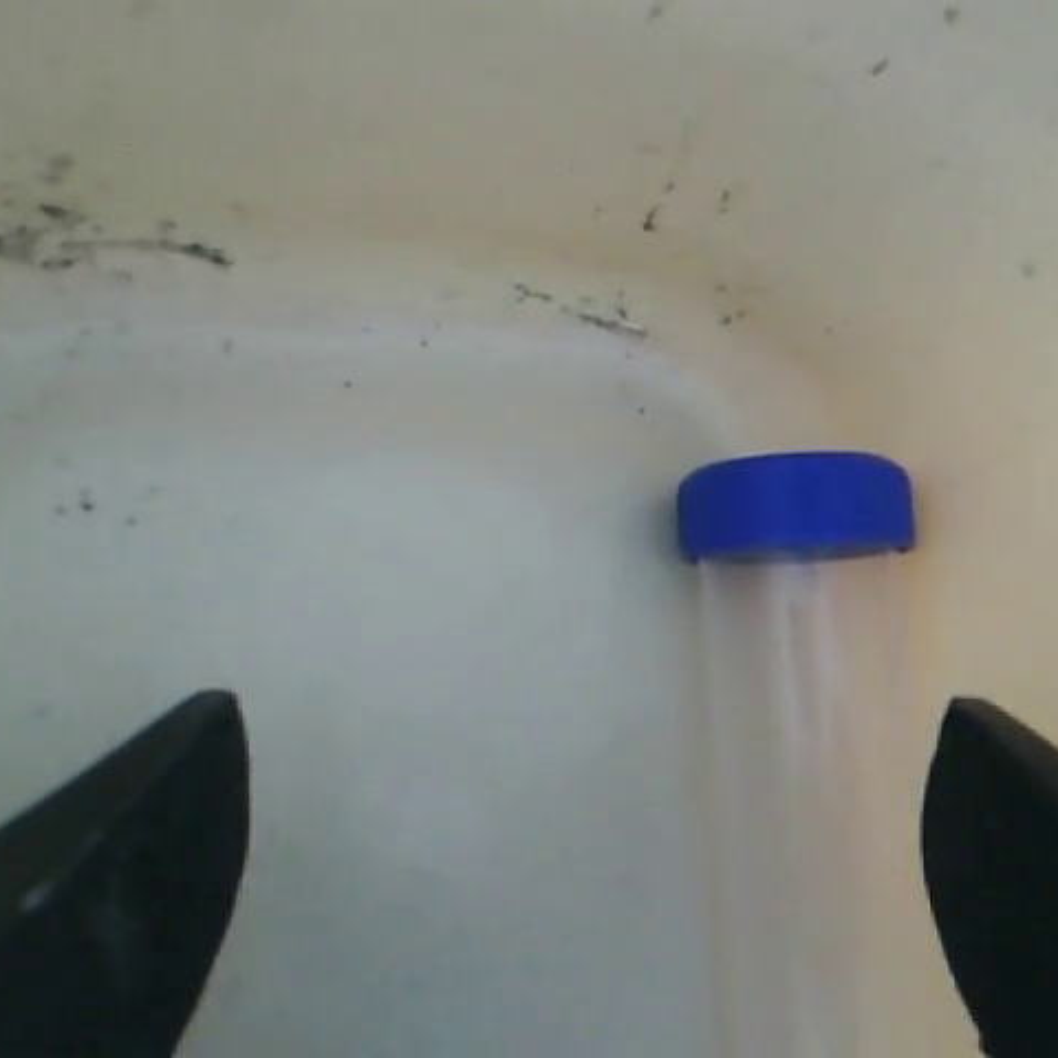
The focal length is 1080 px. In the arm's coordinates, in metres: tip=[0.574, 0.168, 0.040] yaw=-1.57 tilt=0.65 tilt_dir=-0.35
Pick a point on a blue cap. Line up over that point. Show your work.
Blue cap: at (781, 505)
Going straight down, the gripper lands at: (532, 765)
Offset right in the image ≈ 0.030 m
Offset up in the image ≈ 0.035 m
Image right, in the arm's axes = (cos(yaw), sin(yaw)) = (cos(-1.57), sin(-1.57)) = (0.001, -1.000)
Image up, in the arm's axes = (-sin(yaw), cos(yaw)) = (1.000, 0.001)
Move = offset right * image right + offset up * image up = 0.030 * (0.001, -1.000) + 0.035 * (1.000, 0.001) = (0.035, -0.030) m
Goal = tip + move = (0.574, 0.168) + (0.035, -0.030) = (0.609, 0.138) m
Length of the move = sqrt(0.035^2 + (-0.030)^2) = 0.046 m
Lined up to begin with (within 0.02 m)? 0.046 >= 0.02, so no
